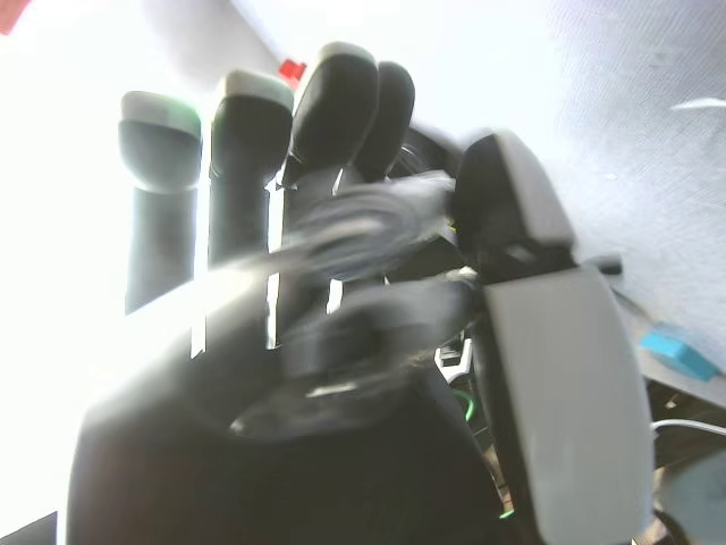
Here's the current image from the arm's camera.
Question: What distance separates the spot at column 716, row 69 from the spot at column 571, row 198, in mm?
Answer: 125 mm

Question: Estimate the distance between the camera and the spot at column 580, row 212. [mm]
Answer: 212 mm

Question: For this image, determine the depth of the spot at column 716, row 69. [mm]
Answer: 82 mm

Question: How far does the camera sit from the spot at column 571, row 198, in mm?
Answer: 204 mm

